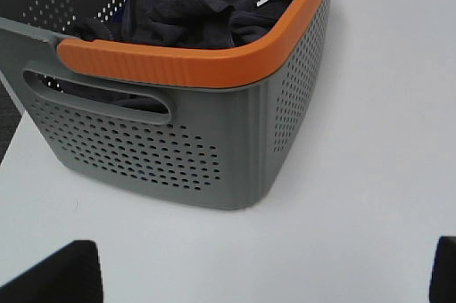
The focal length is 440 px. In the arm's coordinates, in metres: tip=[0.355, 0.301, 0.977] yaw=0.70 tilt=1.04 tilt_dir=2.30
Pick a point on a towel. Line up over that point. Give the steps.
Towel: at (206, 5)
Where the gripper would land: below the picture
Offset right in the picture ≈ -0.069 m
Offset up in the picture ≈ 0.379 m
Picture right, in the arm's axes = (cos(yaw), sin(yaw)) = (cos(0.70), sin(0.70)) = (0.765, 0.644)
Picture up, in the arm's axes = (-sin(yaw), cos(yaw)) = (-0.644, 0.765)
Move = offset right * picture right + offset up * picture up = -0.069 * (0.765, 0.644) + 0.379 * (-0.644, 0.765) = (-0.297, 0.245) m
Goal = tip + move = (0.355, 0.301) + (-0.297, 0.245) = (0.058, 0.546) m
Length of the move = sqrt((-0.297)^2 + 0.245^2) = 0.385 m
Already lined up (within 0.02 m)? 0.385 >= 0.02, so no
